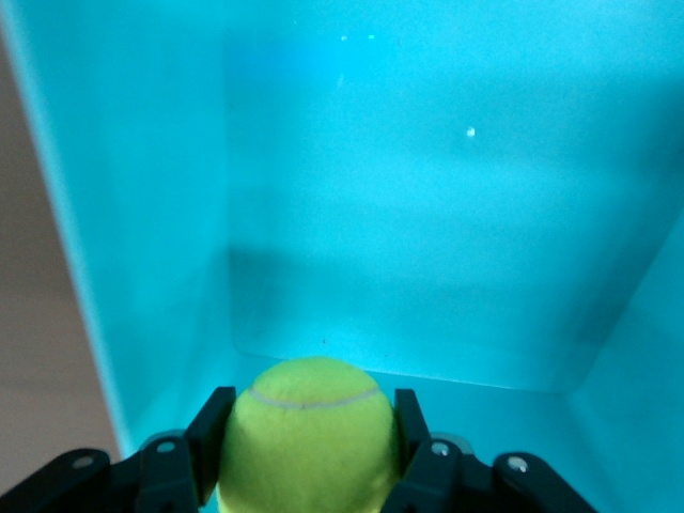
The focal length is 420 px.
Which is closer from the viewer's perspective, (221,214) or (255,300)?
(221,214)

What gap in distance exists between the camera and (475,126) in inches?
7.52

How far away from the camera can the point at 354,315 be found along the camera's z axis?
249 millimetres

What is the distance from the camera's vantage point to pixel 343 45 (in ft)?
0.582

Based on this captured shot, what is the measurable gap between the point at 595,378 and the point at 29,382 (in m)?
0.379

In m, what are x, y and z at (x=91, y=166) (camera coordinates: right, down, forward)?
(-0.069, -0.025, 0.111)

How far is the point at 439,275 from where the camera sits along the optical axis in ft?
0.759

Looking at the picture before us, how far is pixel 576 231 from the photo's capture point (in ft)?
0.700

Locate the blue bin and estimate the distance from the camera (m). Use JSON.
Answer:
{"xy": [428, 214], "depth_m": 0.214}

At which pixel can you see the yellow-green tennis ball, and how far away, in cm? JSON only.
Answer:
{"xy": [308, 433], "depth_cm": 11.9}

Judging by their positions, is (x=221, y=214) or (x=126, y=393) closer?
(x=126, y=393)

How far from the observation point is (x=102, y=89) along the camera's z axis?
0.361ft

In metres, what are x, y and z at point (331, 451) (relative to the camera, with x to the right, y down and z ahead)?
(-0.004, 0.055, 0.117)

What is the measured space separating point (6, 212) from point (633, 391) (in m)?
0.351

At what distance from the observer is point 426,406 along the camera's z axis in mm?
249

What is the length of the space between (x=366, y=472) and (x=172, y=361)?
102mm

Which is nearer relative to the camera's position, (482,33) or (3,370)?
(482,33)

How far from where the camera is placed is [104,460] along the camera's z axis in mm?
107

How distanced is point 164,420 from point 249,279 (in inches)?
3.47
